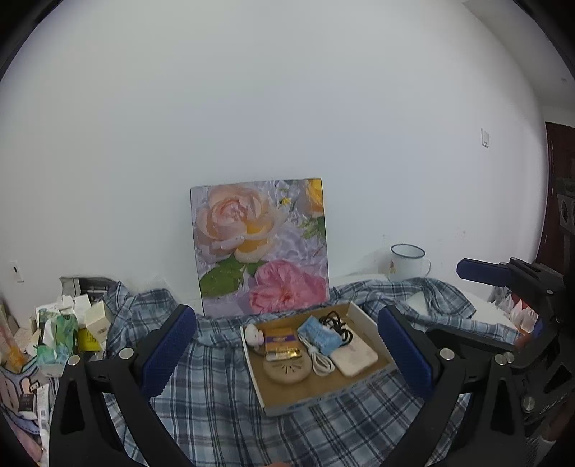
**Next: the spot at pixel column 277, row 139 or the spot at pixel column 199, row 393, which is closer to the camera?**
spot at pixel column 199, row 393

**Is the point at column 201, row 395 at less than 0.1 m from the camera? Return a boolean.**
false

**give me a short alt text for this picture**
a cardboard tray of small items sits on a dark patterned cloth in front of a floral picture, with black gripper parts in the foreground.

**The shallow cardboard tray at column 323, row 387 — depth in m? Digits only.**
0.296

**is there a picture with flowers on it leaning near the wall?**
yes, there is

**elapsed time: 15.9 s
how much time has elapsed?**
15.9 s

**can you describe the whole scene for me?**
a surface covered with a dark cloth with a light pattern holds a shallow cardboard tray of small objects, with a floral picture standing behind it and a mug off to the right. there's a cluttered pile of stuff on the left and a plain white wall in the back. black gripper parts stick into the view from the bottom and right.

